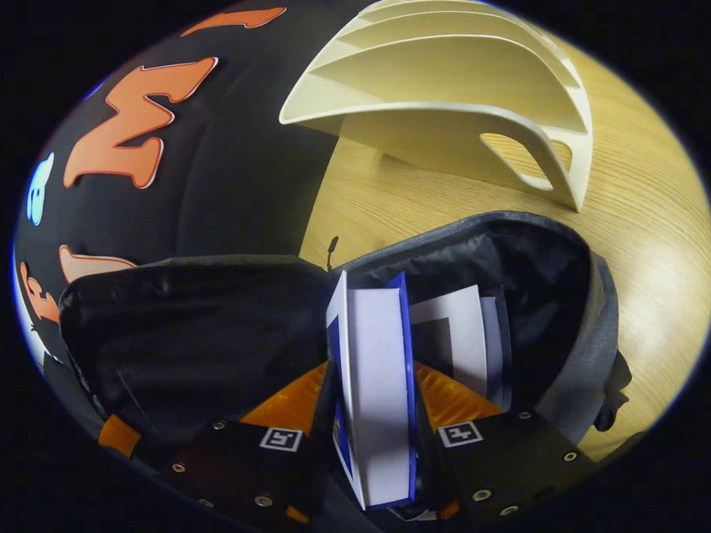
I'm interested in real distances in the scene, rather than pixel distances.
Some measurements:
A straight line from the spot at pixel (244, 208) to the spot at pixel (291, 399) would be 504 millimeters long.
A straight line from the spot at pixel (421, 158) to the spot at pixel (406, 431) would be 255 millimeters long.
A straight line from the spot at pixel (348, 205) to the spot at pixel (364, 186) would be 53 millimeters long.
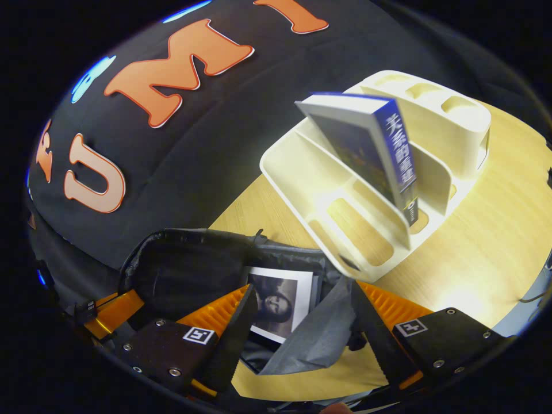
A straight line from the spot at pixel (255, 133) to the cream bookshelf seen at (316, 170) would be 315 millimeters long.
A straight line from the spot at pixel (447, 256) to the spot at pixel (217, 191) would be 687 millimeters long.
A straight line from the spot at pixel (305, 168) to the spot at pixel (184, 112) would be 383 millimeters long.
